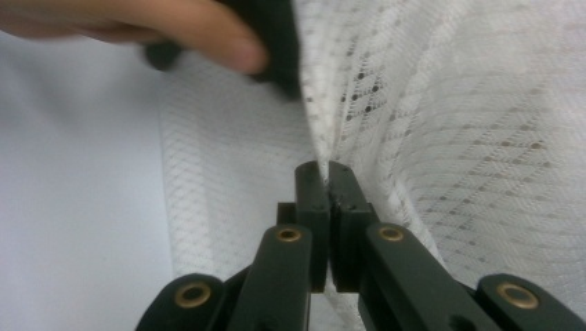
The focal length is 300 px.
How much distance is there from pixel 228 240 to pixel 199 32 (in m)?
0.112

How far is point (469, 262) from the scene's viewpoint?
173 mm

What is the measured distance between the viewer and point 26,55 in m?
0.197

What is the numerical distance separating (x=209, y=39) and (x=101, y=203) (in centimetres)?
12.0

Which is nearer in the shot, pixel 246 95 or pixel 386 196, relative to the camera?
pixel 386 196

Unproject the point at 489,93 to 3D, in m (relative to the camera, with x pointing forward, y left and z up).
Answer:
(0.155, -0.103, 0.038)

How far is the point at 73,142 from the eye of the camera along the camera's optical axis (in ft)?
0.597

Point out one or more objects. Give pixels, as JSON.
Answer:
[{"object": "mesh cover", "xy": [458, 138]}]

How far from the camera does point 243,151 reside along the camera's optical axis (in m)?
0.195

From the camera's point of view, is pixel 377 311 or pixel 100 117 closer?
pixel 377 311

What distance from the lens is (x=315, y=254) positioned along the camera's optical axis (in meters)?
0.080

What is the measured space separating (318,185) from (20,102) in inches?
8.12

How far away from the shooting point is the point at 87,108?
0.626ft

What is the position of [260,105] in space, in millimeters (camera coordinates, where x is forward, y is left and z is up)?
(208, 22, 41)

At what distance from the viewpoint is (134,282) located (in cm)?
16.1

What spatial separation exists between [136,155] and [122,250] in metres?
0.057

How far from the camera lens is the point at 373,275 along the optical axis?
0.065m
